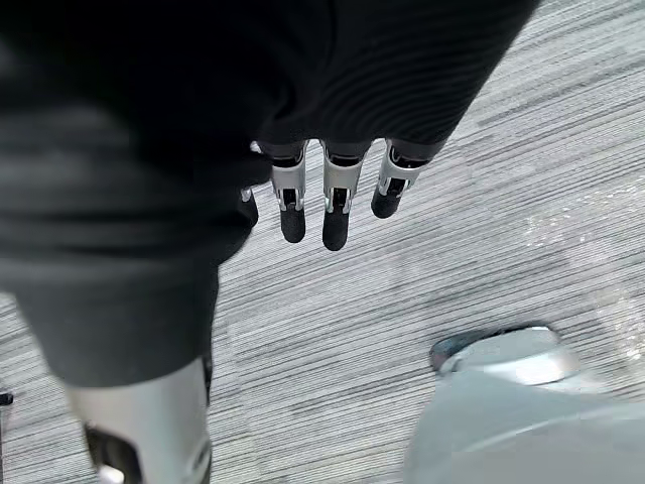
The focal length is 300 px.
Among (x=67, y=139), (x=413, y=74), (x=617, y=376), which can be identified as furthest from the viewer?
(x=617, y=376)

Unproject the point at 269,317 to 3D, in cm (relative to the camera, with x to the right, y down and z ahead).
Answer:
(-8.7, 12.6, 59.7)

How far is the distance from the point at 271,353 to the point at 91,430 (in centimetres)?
55.3

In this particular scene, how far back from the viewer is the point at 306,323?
1.887 feet

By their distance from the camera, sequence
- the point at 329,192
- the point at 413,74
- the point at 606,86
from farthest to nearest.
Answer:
the point at 606,86 → the point at 329,192 → the point at 413,74

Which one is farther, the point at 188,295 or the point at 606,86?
the point at 606,86

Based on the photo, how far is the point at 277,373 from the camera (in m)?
0.57

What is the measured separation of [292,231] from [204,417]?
0.12 meters

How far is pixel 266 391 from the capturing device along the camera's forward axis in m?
0.57

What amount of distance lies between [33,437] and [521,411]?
970mm

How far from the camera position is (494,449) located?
7.46 inches

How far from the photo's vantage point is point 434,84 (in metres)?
0.06

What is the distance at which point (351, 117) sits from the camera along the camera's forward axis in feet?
0.23

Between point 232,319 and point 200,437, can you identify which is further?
point 232,319

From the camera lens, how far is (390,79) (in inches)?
2.41

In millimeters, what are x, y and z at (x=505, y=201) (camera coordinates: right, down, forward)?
(328, -89, 521)

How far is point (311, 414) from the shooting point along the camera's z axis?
0.54 metres

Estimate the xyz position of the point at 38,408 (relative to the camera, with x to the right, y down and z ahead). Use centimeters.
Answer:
(-63.7, 36.2, 69.4)

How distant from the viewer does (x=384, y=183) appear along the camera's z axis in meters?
0.15

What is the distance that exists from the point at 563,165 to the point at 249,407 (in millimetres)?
698

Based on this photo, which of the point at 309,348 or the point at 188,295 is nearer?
the point at 188,295

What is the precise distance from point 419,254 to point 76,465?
0.84 metres

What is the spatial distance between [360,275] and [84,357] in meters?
0.53
